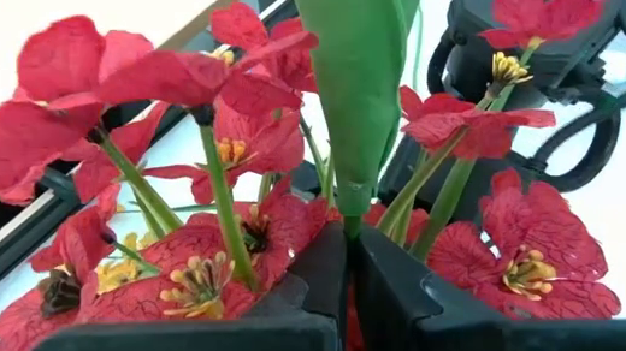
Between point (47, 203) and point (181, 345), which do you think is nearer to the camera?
point (181, 345)

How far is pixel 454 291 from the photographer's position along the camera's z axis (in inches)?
2.63

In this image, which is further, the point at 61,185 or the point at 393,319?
the point at 61,185

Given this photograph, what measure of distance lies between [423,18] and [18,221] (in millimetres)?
510

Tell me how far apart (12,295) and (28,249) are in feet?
0.137

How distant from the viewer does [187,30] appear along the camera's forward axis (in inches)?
18.67

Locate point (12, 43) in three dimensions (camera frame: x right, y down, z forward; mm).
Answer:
(-348, -153, 445)

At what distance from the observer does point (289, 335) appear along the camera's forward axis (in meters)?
0.035

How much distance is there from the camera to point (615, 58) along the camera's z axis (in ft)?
1.547

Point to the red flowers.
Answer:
(225, 195)

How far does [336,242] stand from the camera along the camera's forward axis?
0.298ft

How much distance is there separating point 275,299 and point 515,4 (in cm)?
16.2

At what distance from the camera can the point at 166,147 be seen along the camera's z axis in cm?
41.7

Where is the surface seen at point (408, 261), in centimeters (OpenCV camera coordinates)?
(2.0, 1.8, 8.0)

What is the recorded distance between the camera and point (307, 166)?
0.327 meters

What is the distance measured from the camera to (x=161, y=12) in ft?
1.559
